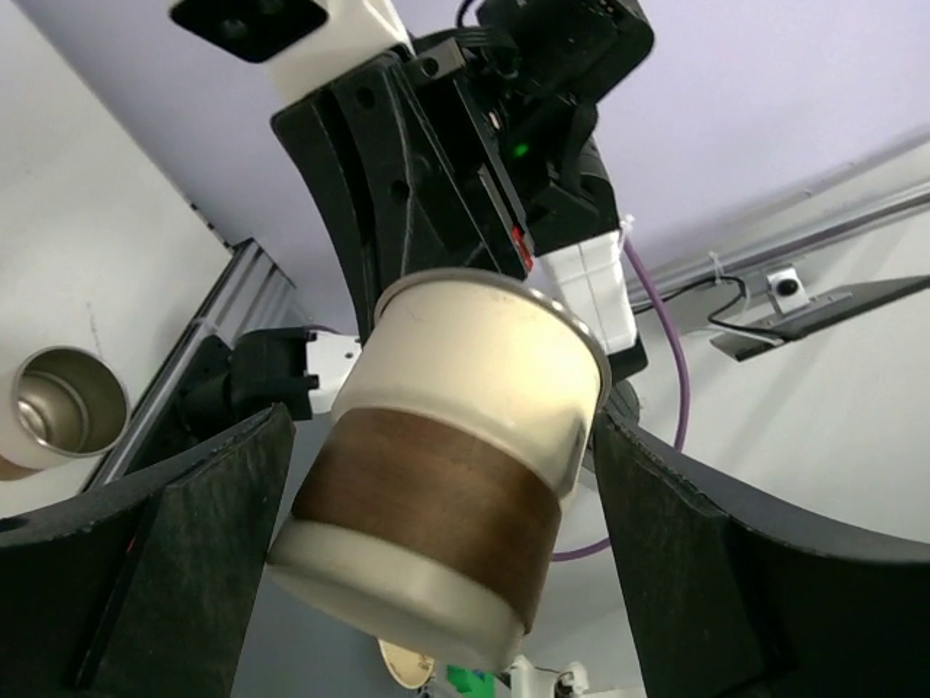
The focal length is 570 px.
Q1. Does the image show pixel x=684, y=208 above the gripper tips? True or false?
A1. true

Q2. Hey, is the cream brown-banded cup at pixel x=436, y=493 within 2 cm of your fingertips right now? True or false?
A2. false

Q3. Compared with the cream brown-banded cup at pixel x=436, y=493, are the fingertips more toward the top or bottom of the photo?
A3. top

